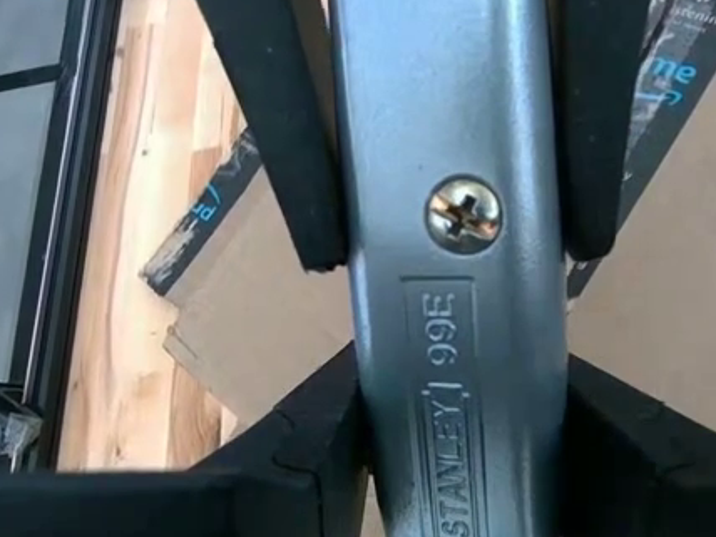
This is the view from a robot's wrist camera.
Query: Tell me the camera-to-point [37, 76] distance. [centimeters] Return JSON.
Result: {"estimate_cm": 191.1}
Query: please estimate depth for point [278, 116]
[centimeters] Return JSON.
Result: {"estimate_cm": 7.0}
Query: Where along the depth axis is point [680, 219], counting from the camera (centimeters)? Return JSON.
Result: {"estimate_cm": 24.6}
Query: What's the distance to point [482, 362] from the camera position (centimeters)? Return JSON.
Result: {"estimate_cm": 7.2}
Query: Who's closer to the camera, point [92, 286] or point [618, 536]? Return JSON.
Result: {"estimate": "point [618, 536]"}
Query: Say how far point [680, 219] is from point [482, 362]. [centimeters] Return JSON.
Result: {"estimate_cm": 22.4}
